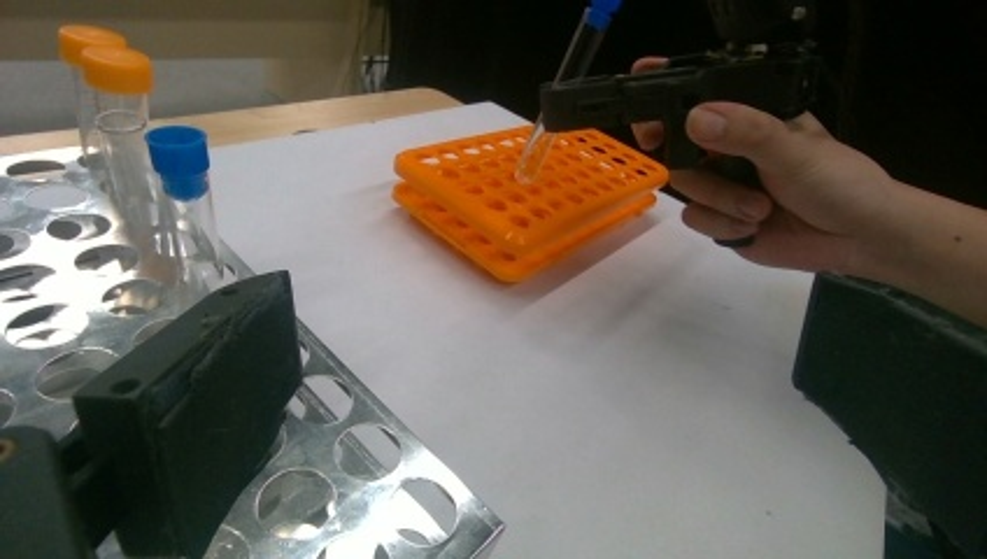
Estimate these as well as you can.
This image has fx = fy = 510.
Whats the length of the blue cap at (x=175, y=143)
Answer:
2 cm
